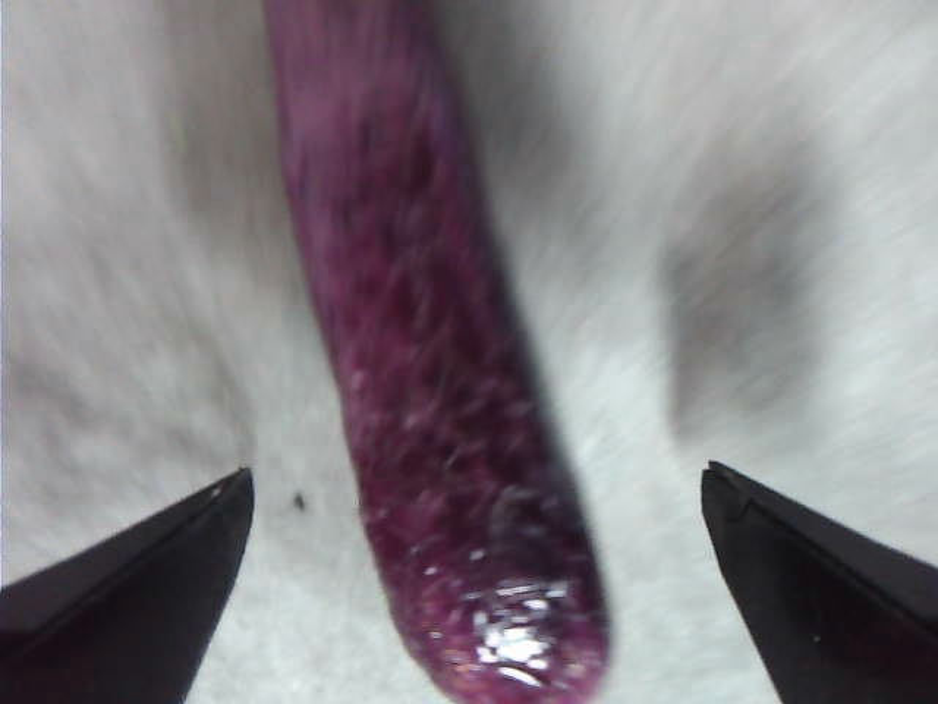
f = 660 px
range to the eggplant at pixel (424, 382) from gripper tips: 0.04 meters
